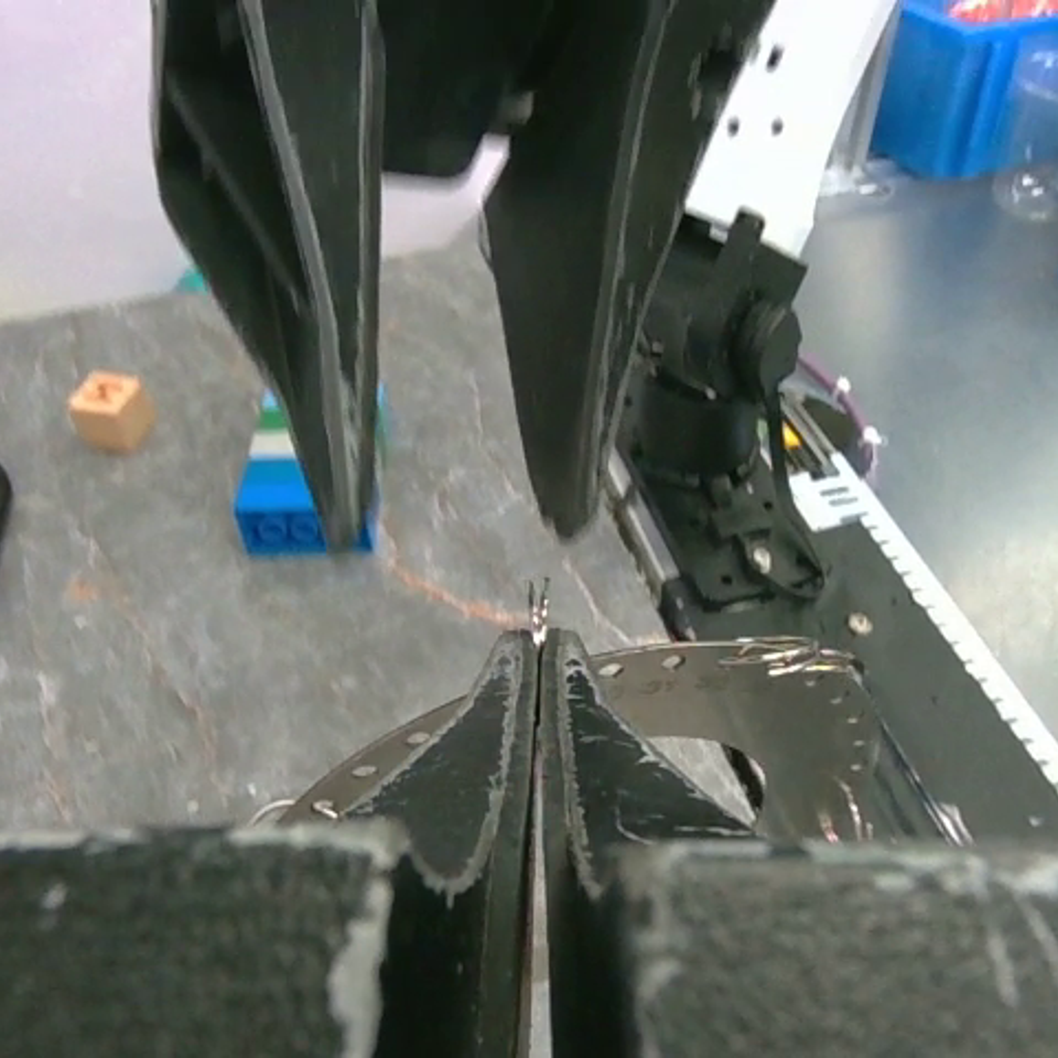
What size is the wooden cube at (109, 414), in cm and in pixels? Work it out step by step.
Actual size ≈ 4.4 cm
Edges: (93, 446), (129, 375)
Size in the image = √((129 - 93)² + (446 - 375)²) = 80 px
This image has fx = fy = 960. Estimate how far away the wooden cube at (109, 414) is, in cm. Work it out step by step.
Distance from the camera = focal length × actual size / size in the image = 960 × 4.4 / 80 = 52.8 cm
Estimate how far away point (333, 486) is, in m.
0.15
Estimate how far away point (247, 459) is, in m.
0.53
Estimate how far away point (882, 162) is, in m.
0.77
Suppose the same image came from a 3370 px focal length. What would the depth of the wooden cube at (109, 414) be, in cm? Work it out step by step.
Distance from the camera = focal length × actual size / size in the image = 3370 × 4.4 / 80 = 185.4 cm
